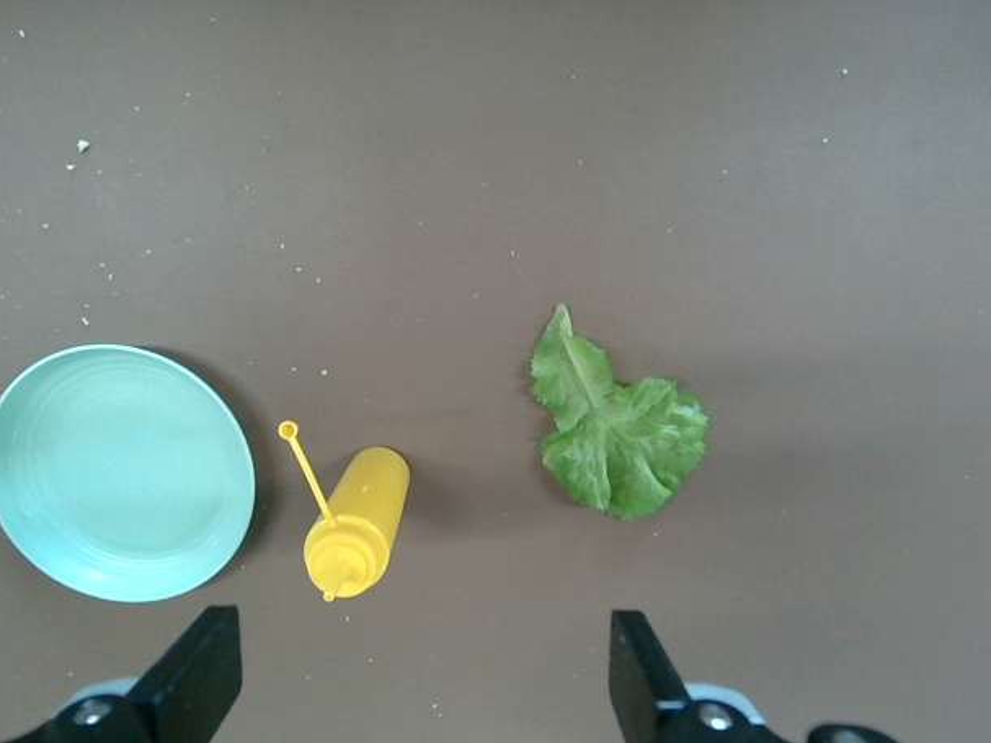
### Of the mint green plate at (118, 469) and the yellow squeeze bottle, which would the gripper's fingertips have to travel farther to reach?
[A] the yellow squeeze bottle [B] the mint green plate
B

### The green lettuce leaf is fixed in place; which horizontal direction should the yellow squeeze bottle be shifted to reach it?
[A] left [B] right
B

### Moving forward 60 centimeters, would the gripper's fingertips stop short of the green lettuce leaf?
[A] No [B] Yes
A

